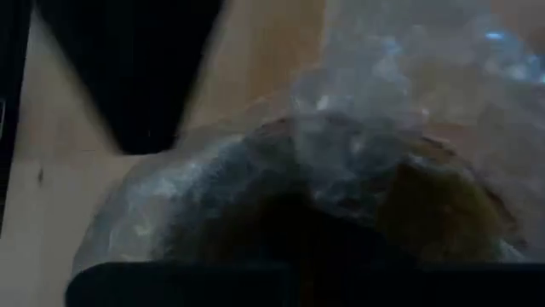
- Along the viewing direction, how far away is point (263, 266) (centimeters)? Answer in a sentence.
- From where the picture was taken, point (263, 266) is about 3.3 centimetres away.
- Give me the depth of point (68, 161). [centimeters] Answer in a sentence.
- In camera coordinates, point (68, 161) has a depth of 18.1 centimetres.
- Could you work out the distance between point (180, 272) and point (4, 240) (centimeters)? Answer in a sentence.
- distance from point (180, 272) to point (4, 240) is roughly 22.7 centimetres
